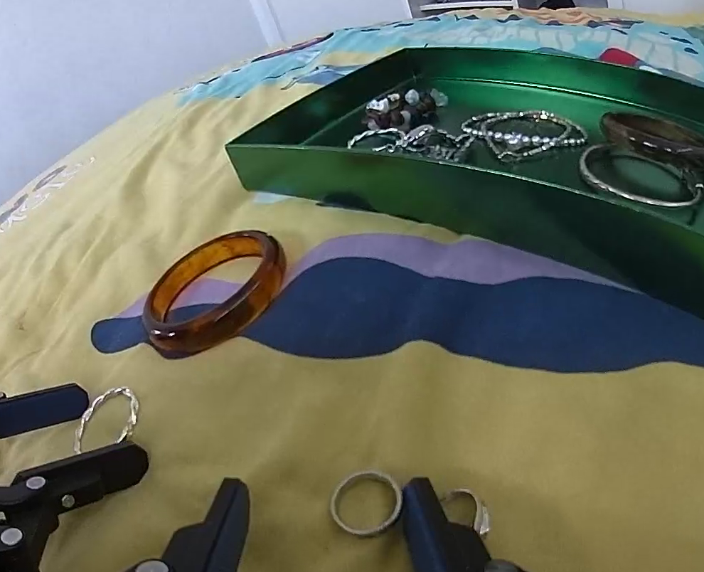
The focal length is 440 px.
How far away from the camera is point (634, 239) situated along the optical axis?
0.132 m

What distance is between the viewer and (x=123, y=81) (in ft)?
5.430

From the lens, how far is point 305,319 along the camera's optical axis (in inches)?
6.58

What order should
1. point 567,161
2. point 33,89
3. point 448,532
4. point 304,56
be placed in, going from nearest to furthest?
point 448,532, point 567,161, point 304,56, point 33,89

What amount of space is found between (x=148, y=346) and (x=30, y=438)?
0.272ft

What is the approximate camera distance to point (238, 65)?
926 millimetres

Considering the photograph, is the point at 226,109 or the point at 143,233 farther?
the point at 226,109

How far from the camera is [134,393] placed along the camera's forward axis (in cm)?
16.8

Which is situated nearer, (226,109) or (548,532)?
(548,532)

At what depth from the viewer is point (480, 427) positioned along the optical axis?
0.118 m

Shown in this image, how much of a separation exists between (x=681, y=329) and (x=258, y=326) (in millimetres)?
162

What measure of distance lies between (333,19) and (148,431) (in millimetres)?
2462

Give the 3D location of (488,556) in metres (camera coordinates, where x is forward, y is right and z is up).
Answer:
(0.076, 0.030, -0.055)

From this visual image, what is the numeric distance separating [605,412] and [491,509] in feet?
0.150

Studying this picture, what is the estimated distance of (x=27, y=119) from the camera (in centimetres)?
131.0

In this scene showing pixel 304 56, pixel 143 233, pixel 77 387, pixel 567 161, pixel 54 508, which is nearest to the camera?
pixel 54 508

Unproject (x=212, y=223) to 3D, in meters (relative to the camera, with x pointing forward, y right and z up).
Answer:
(0.262, -0.085, 0.041)

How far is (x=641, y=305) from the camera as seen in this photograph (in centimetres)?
13.4

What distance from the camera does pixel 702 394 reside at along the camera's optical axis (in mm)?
102

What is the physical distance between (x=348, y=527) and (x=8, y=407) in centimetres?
16.3

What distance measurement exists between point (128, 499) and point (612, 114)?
1.053ft

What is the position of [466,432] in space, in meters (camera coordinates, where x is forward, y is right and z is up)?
(0.118, 0.034, -0.041)

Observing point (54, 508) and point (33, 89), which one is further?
point (33, 89)
